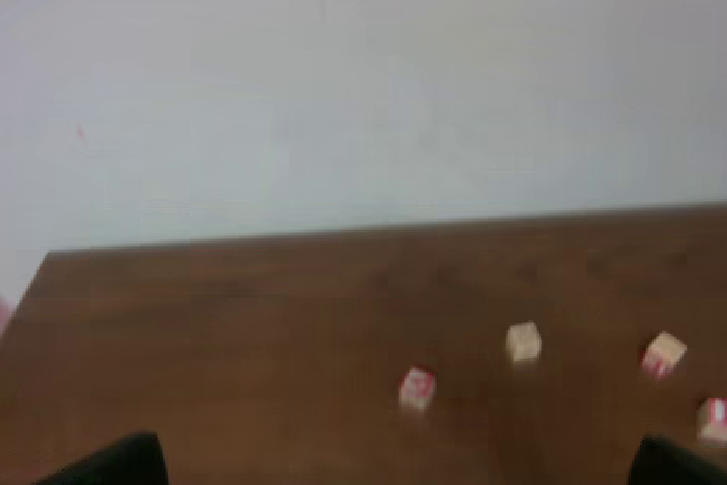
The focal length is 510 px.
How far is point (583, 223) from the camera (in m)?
0.72
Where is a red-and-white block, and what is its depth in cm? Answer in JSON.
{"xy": [417, 387], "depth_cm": 55.1}
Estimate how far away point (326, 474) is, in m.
0.53
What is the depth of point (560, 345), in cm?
59.8
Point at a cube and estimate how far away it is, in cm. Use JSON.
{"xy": [721, 411], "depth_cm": 50.2}
